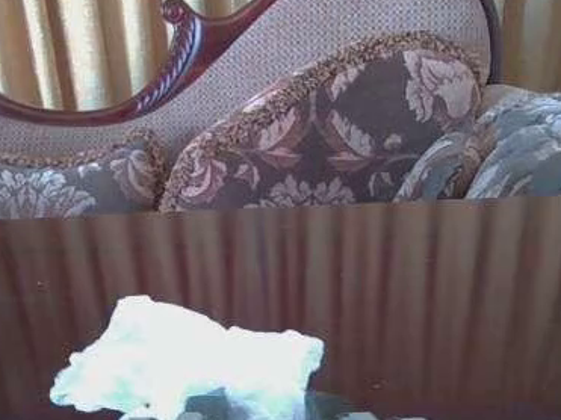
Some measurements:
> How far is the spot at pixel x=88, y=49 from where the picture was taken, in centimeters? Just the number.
204.2
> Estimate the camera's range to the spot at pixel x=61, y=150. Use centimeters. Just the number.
150.7
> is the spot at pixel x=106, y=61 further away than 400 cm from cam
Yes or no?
no
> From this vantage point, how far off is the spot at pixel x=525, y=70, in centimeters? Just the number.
215.9
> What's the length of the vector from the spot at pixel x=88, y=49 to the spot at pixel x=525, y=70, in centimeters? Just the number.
150.3
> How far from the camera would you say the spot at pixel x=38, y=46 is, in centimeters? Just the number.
204.5
